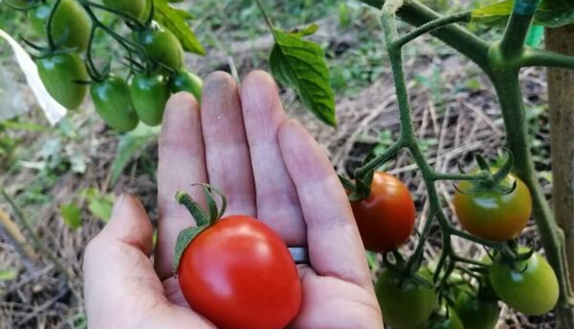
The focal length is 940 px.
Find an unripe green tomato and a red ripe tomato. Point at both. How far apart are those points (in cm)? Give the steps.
Unripe green tomato: pixel (526, 284), depth ≈ 45.7 cm
Red ripe tomato: pixel (385, 214), depth ≈ 44.7 cm
Gap across the image ≈ 7.8 cm
Depth gap = 45.7 - 44.7 = 1.0 cm
Straight-line distance = √(gap across the image² + depth gap²) = √(7.8² + 1.0²) = 7.9 cm
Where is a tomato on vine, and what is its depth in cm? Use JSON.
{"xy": [494, 210], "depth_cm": 44.1}
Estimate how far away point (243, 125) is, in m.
0.482
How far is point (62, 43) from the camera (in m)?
0.500
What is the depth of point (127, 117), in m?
0.524
